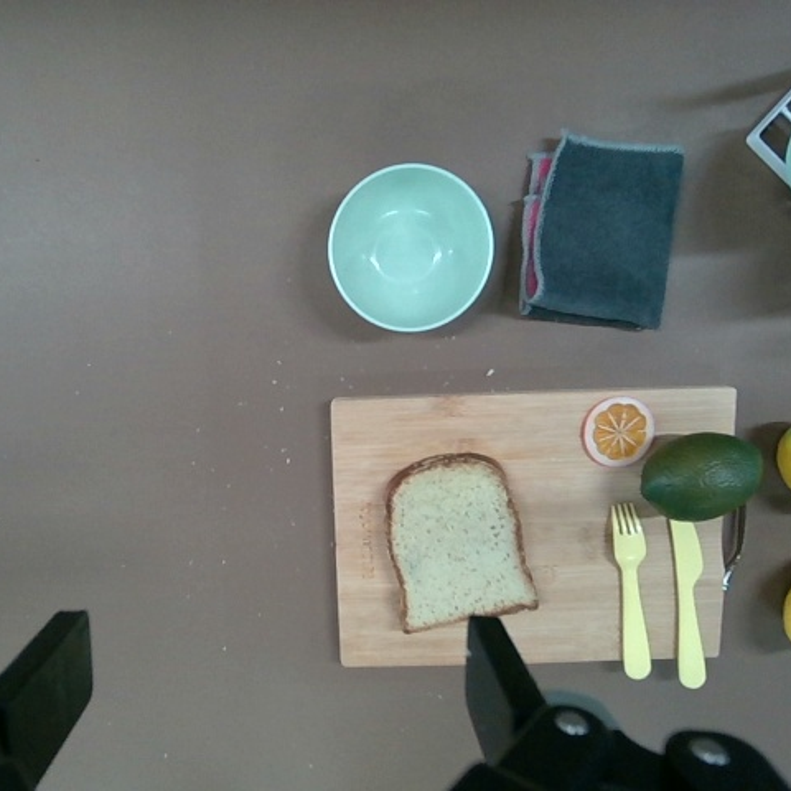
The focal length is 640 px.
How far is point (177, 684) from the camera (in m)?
0.578
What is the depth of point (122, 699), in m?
0.582
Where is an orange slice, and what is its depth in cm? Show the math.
Location: (622, 424)
Opposite edges: (582, 431), (653, 431)
Apparent size = 653 - 582 = 71 px
True size ≈ 5.7 cm
Distance from the camera = focal length · true size / apparent size = 640 · 5.7 / 71 = 51.4 cm
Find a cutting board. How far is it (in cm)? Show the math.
Location: (562, 493)
Opposite edges: (533, 393), (540, 662)
Apparent size = √((540 - 533)² + (662 - 393)²) = 269 px
True size ≈ 23.6 cm
Distance from the camera = focal length · true size / apparent size = 640 · 23.6 / 269 = 56.1 cm
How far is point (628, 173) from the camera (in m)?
0.480
